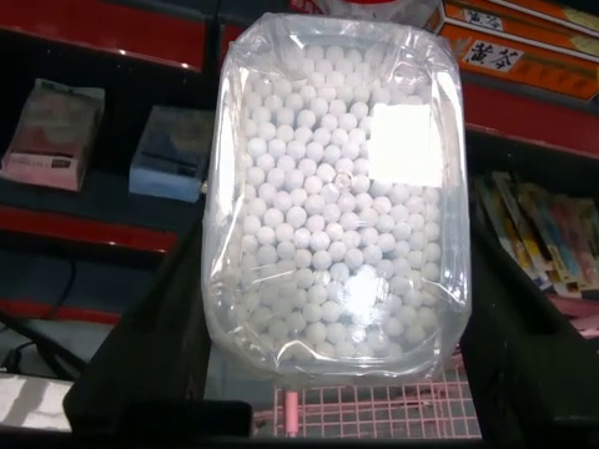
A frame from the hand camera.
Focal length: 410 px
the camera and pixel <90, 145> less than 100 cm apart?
yes
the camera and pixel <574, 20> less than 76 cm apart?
yes
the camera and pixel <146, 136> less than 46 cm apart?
no
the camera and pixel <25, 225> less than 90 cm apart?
yes
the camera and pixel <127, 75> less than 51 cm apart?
no
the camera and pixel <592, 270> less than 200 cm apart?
yes
